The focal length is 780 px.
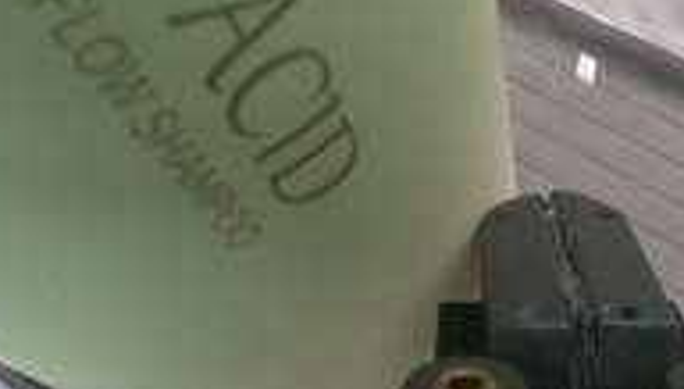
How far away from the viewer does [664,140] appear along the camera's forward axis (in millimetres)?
185

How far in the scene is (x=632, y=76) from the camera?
196 mm

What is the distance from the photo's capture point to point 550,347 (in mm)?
77

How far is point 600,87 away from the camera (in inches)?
7.76

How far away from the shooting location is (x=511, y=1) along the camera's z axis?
0.712 feet

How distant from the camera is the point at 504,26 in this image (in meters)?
0.214

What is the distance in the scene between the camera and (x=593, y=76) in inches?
7.84
